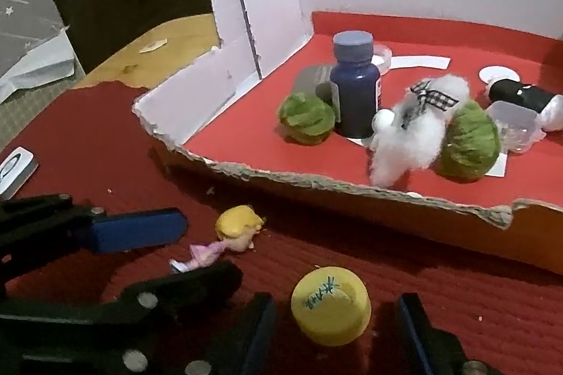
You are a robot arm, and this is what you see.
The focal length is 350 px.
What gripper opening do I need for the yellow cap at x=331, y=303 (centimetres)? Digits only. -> 2.8
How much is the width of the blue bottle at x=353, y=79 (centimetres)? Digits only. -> 2.7
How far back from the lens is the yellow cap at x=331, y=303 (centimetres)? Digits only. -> 12.5
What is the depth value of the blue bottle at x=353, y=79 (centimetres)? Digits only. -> 17.2
